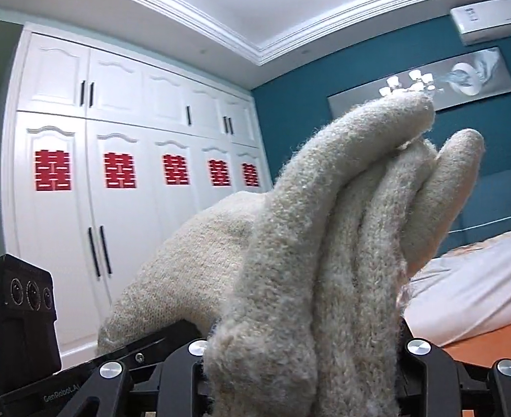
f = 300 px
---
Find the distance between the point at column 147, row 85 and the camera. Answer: approx. 177 cm
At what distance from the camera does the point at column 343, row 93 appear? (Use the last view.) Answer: approx. 229 cm
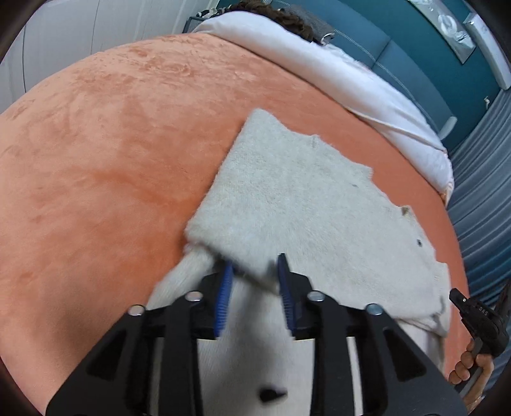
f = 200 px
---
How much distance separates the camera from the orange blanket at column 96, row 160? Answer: approx. 12 cm
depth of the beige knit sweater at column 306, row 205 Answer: approx. 18 cm
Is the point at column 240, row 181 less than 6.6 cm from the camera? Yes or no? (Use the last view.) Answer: no
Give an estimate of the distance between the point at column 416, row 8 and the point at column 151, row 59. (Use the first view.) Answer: approx. 197 cm
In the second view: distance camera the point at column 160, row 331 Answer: approx. 6 cm
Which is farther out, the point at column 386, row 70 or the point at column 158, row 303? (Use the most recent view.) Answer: the point at column 386, row 70
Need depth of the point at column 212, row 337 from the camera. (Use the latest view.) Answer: approx. 7 cm
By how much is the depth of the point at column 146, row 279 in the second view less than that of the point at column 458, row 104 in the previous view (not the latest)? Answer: 167 cm
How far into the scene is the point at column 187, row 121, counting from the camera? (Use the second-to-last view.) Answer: approx. 201 cm
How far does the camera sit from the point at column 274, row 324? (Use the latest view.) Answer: approx. 12 cm
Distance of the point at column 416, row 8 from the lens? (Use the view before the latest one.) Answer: approx. 175 cm
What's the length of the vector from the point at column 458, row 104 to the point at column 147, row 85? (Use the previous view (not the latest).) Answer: approx. 216 cm
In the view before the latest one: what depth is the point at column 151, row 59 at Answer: approx. 182 cm
